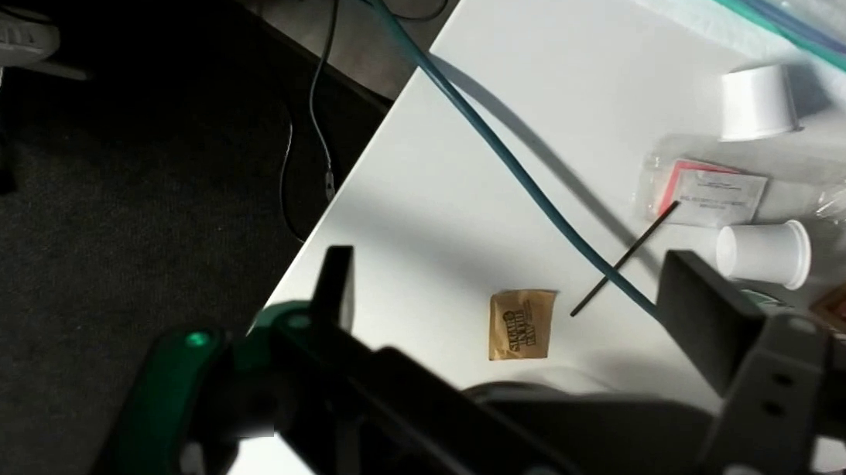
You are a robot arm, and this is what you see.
the outer cup at column 761, row 251 width across - 4 cm
